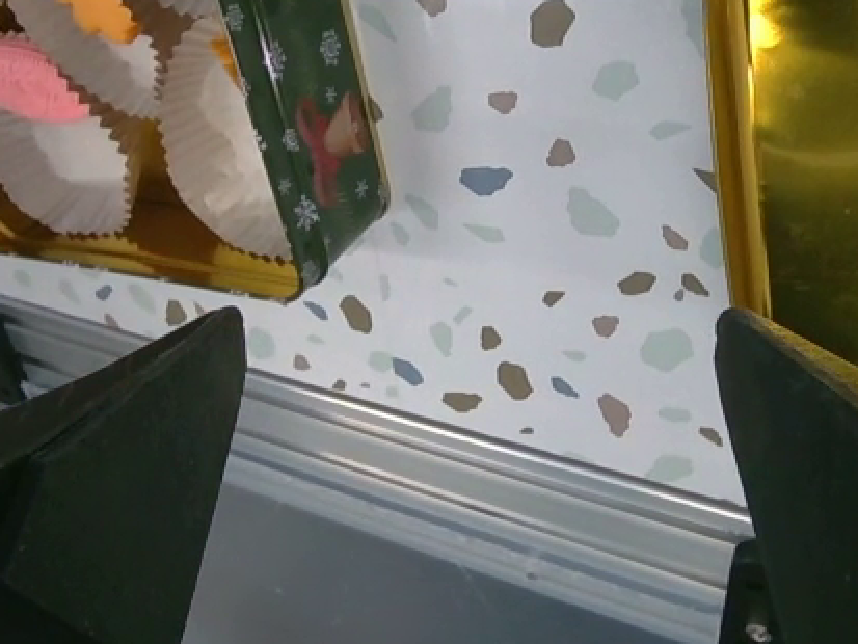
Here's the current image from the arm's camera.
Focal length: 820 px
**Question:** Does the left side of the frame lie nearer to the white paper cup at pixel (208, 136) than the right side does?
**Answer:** Yes

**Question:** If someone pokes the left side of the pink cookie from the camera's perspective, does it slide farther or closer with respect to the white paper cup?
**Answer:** Closer

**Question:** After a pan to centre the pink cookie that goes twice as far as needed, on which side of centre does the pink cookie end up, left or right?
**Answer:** Right

